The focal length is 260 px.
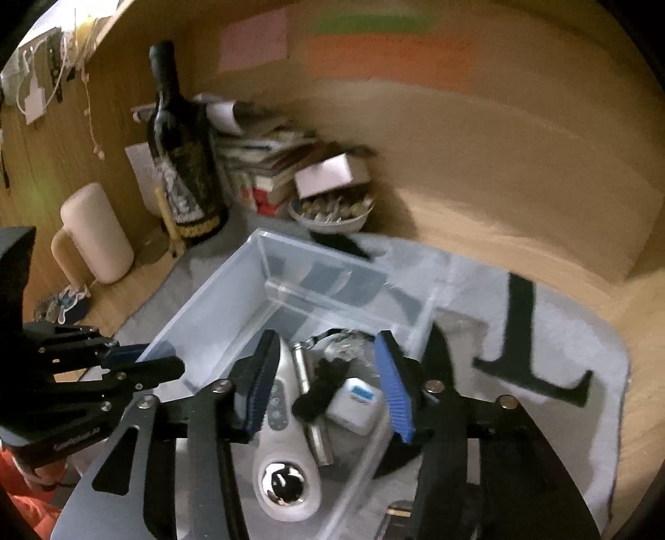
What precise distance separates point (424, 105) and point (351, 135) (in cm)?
10.8

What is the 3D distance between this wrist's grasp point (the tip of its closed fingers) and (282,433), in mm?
76

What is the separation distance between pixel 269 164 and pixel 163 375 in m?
0.239

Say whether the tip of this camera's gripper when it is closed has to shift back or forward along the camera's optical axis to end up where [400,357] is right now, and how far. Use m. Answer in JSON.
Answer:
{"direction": "back", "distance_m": 0.033}

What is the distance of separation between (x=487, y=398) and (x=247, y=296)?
23.9 centimetres

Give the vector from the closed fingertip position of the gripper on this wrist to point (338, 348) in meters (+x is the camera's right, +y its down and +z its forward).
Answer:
(0.009, 0.026, 0.084)

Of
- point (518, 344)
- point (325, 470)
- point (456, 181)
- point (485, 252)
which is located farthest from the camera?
point (485, 252)

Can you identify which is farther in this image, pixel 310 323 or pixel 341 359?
pixel 310 323

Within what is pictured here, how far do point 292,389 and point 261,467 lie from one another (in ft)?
0.212

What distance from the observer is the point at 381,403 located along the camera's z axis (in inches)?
5.95

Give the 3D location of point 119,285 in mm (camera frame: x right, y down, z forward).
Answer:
(-319, 16, 303)

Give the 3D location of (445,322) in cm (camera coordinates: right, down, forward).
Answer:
(11.8, 4.6, 23.2)

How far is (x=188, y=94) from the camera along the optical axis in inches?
13.69

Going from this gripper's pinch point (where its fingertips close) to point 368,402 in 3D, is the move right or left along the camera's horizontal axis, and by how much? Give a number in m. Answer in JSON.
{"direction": "right", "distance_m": 0.026}

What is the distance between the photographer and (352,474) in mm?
144

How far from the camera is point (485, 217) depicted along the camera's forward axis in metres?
0.279

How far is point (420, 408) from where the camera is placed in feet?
0.224

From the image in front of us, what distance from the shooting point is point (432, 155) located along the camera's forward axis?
0.882 ft

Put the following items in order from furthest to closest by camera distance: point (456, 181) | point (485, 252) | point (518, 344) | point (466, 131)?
point (485, 252) → point (456, 181) → point (466, 131) → point (518, 344)

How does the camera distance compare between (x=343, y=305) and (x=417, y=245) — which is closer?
(x=343, y=305)

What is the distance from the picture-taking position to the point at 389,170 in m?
0.313

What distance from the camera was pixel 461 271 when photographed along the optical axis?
0.274 m

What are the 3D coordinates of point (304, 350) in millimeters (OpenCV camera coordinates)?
(-18, 61, 203)

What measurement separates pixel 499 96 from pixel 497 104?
0.011m

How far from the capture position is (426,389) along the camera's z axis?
0.075m

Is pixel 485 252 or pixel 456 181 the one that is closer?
pixel 456 181

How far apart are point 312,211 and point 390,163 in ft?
0.401
